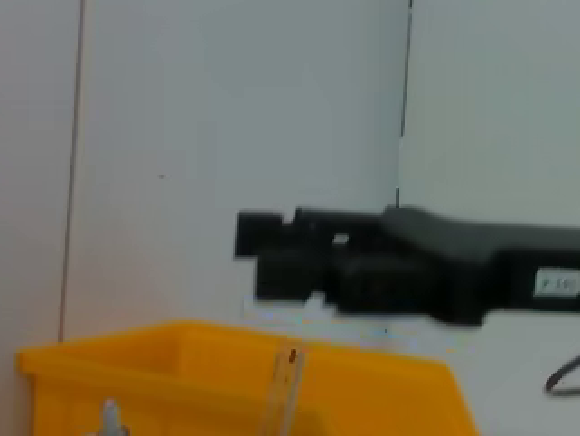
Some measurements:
[request] Please tell me the depth of the point at (73, 189) as seen from the camera.
[reply] 0.602m
[request] Given the point at (318, 84) and the point at (8, 237), return the one farther from the camera.
[reply] the point at (318, 84)
[request] Depth difference? the point at (288, 15) vs. the point at (56, 104).
[reply] 0.190m
[request] Guess how far the point at (192, 62) is from the lens.
[reply] 0.683m
[request] Report the depth value at the point at (18, 263).
[reply] 0.572m
